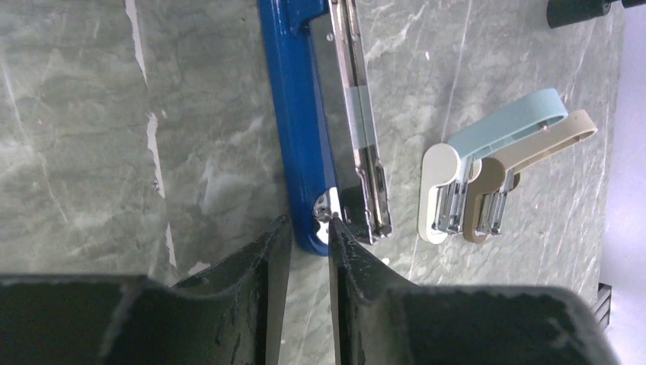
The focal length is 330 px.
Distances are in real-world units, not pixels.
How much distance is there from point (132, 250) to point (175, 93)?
6.0 centimetres

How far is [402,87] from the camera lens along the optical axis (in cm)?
19.4

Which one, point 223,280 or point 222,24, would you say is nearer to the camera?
point 223,280

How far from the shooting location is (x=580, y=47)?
1.170ft

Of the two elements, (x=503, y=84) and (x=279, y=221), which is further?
(x=503, y=84)

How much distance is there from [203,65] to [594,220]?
55.9cm

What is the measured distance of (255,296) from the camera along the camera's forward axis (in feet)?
0.237

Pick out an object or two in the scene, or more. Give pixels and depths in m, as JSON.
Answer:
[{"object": "staples", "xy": [358, 114], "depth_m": 0.131}]

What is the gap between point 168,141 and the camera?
122 millimetres

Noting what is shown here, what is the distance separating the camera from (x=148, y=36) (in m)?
0.114

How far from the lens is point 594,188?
44.7cm

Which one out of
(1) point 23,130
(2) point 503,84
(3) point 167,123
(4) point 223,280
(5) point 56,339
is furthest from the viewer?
(2) point 503,84

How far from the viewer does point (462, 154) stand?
0.191 metres

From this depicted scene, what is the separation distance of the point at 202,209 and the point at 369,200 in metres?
0.068

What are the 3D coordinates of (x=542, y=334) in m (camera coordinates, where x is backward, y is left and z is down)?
(-0.031, -0.021, 0.015)

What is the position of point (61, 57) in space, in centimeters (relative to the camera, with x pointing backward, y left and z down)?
(-10.1, 8.1, -3.9)

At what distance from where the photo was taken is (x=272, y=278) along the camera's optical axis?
0.301 feet

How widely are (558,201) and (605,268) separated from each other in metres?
0.306
